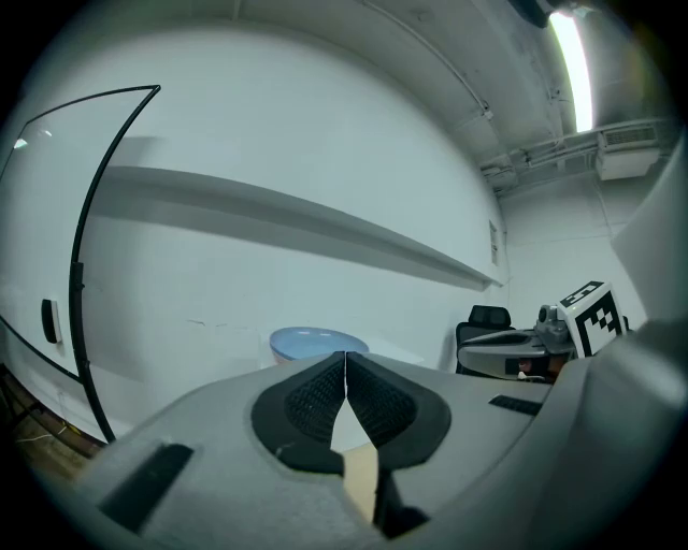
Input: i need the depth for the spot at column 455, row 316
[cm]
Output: About 127.6 cm
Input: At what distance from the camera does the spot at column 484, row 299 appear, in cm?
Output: About 165.6 cm
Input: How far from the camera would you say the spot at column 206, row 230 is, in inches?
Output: About 20.1 in
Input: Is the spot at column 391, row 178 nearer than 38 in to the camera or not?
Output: Yes
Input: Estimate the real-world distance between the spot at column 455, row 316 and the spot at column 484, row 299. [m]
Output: About 0.848 m
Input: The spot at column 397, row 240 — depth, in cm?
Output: About 84.1 cm
